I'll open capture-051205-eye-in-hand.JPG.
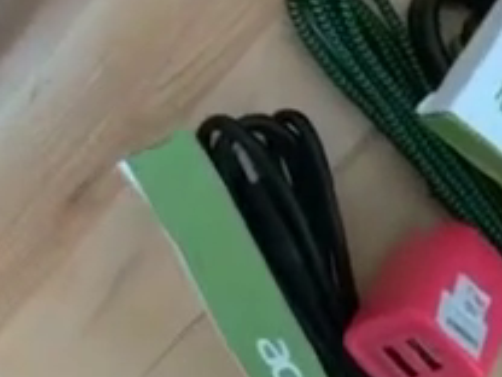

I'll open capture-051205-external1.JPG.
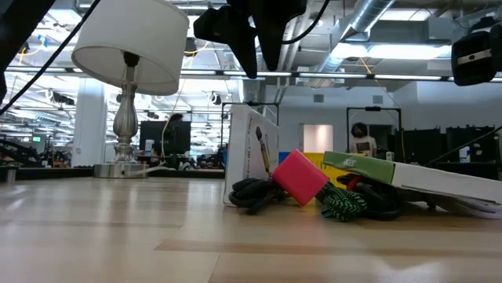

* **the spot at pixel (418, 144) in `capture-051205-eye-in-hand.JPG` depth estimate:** 23.8 cm.
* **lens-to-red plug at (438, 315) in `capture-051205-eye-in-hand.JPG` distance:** 20.6 cm.
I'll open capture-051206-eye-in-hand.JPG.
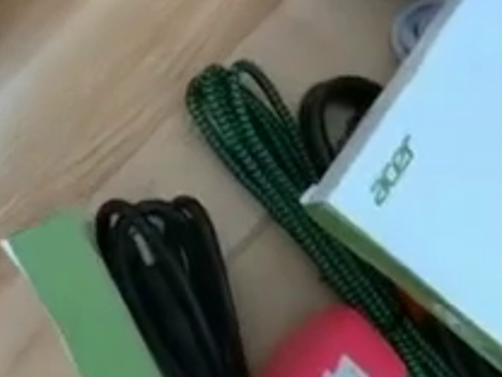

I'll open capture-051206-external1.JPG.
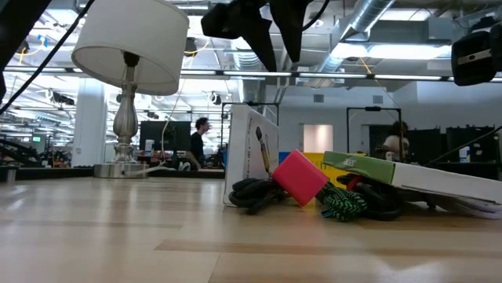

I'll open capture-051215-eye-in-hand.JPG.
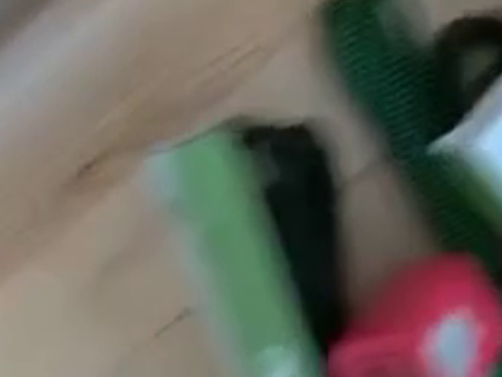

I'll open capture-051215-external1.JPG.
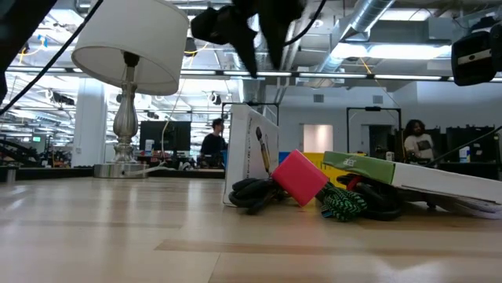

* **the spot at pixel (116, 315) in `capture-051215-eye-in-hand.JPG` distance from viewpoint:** 24.7 cm.
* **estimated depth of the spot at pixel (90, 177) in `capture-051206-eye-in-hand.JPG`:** 25.2 cm.
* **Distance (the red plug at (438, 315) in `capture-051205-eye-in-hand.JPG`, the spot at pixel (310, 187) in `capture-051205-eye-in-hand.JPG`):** 5.1 cm.
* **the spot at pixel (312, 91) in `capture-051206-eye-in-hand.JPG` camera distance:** 25.2 cm.
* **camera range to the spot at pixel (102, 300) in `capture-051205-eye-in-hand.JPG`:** 24.6 cm.
